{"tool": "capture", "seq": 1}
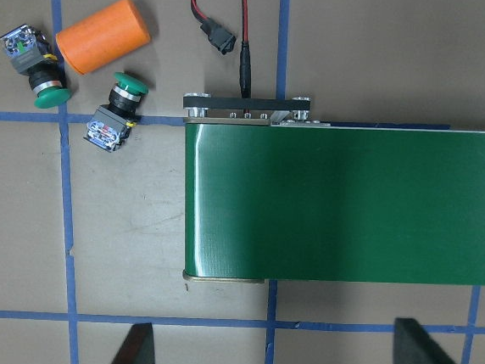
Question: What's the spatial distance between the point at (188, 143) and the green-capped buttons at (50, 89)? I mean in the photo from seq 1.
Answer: About 16.0cm.

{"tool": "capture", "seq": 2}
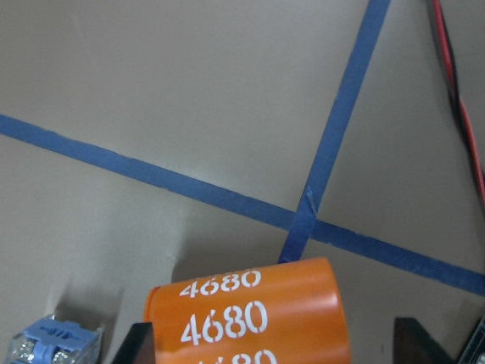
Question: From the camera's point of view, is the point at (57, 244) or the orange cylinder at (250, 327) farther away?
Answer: The point at (57, 244).

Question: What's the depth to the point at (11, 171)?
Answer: About 20.5cm.

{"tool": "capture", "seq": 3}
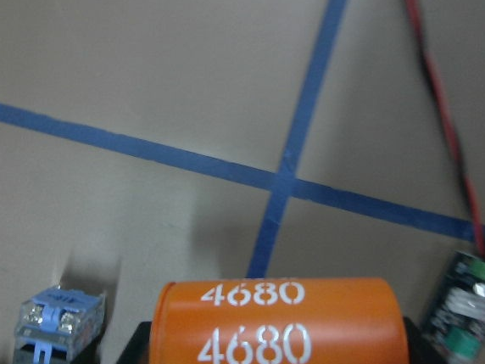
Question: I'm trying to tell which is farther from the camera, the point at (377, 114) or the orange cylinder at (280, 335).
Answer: The point at (377, 114).

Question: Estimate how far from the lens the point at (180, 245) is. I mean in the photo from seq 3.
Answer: About 21.4cm.

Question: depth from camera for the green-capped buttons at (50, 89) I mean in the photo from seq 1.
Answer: About 40.0cm.

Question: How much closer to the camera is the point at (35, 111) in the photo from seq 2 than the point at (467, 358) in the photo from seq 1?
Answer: 27.3cm.

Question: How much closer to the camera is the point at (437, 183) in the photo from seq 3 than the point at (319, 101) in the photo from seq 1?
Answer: 22.5cm.

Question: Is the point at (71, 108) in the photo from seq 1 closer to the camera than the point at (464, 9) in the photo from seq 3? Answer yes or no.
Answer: No.

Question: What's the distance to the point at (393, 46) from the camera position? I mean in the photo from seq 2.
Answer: About 19.2cm.

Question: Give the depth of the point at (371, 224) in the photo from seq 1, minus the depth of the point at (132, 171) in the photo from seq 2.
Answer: 17.7cm.

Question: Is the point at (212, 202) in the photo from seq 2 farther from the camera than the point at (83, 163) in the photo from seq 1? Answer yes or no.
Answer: No.

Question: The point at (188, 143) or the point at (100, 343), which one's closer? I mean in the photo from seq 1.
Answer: The point at (188, 143).

